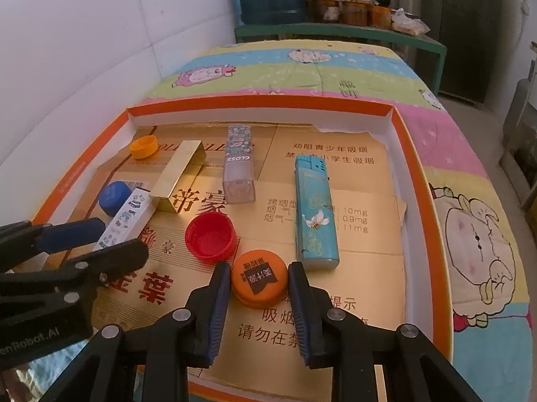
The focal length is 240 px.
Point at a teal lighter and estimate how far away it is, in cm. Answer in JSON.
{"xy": [315, 212], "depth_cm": 14.1}
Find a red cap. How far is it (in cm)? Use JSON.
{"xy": [211, 235], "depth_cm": 14.5}
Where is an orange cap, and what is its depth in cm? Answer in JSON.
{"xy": [260, 280], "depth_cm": 11.7}
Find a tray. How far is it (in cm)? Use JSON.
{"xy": [423, 188], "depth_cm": 12.5}
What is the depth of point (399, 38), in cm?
60.2
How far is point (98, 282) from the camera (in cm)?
9.7
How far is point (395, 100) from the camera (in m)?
0.26
